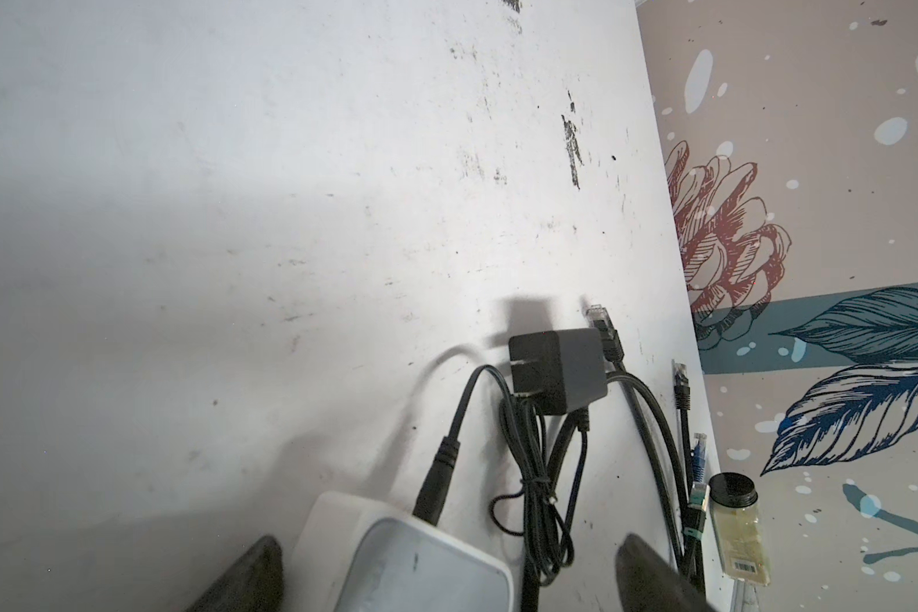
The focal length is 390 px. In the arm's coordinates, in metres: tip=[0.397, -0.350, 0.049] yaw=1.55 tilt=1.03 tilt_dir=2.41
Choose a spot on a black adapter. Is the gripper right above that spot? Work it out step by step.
Black adapter: at (555, 358)
Spot straight below the gripper: (414, 547)
Error right in the image ~ 0.080 m
Error up in the image ~ 0.056 m
Image right, in the arm's axes = (cos(yaw), sin(yaw)) = (cos(1.55), sin(1.55)) = (0.021, 1.000)
Image up, in the arm's axes = (-sin(yaw), cos(yaw)) = (-1.000, 0.021)
Move = error right * image right + error up * image up = 0.080 * (0.021, 1.000) + 0.056 * (-1.000, 0.021) = (-0.054, 0.081) m
Goal = tip + move = (0.397, -0.350) + (-0.054, 0.081) = (0.343, -0.269) m
Distance to move = sqrt((-0.054)**2 + 0.081**2) = 0.097 m
Lined up (within 0.02 m)? 0.097 >= 0.02, so no
